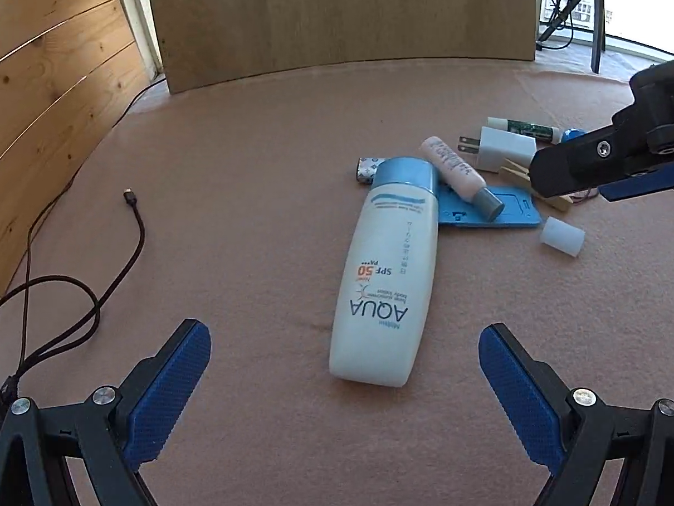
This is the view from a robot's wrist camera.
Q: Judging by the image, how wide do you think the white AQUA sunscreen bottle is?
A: Width-wise, the white AQUA sunscreen bottle comes in at 4.6 centimetres.
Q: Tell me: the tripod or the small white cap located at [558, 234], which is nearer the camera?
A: Comparing the tripod with the small white cap located at [558, 234], the nearer to the camera is the small white cap.
